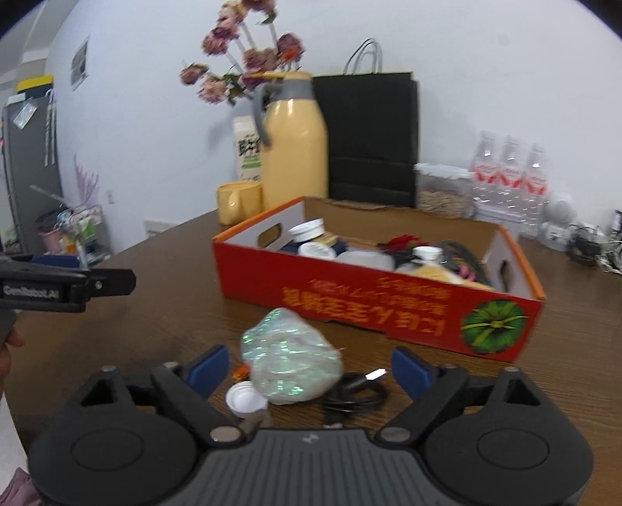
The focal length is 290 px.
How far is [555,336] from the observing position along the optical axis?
24.1cm

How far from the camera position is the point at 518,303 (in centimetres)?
18.9

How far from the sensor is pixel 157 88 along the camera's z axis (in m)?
0.874

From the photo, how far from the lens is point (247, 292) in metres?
0.307

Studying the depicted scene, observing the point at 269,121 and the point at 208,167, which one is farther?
the point at 208,167

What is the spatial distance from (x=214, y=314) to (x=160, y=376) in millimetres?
228

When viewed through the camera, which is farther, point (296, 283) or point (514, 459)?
point (296, 283)

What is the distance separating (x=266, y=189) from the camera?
0.566 m

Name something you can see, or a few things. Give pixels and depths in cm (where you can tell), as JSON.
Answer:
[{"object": "white cap", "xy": [245, 400]}, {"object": "iridescent crinkly bag", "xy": [289, 360]}, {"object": "black USB cable", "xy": [353, 390]}, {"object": "red cardboard box", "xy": [372, 300], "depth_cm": 24.6}]

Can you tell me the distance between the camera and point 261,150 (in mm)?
530

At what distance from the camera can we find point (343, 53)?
1.865ft

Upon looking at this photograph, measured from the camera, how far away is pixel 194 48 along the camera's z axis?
2.392ft

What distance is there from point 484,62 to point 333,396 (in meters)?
0.735

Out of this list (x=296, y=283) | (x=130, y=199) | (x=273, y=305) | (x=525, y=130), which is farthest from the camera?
(x=130, y=199)

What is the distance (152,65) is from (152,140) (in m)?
0.352

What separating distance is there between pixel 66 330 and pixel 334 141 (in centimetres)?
62.3

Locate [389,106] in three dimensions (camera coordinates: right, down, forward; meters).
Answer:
(0.159, -0.359, 0.502)

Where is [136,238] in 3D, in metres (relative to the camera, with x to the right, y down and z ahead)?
(-0.960, -0.231, 1.359)
